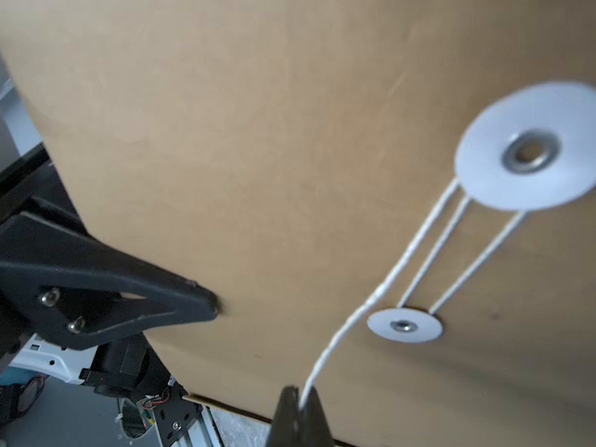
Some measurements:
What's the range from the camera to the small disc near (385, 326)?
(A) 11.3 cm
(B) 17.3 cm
A
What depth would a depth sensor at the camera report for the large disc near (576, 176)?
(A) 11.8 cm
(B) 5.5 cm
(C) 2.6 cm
B
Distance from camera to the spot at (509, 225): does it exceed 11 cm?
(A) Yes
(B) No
B
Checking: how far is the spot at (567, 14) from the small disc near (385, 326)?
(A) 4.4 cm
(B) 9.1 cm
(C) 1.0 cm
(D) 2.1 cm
B
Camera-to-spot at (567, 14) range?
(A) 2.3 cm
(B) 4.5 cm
B
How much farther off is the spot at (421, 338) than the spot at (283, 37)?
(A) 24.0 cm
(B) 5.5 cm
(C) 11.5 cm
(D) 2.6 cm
B
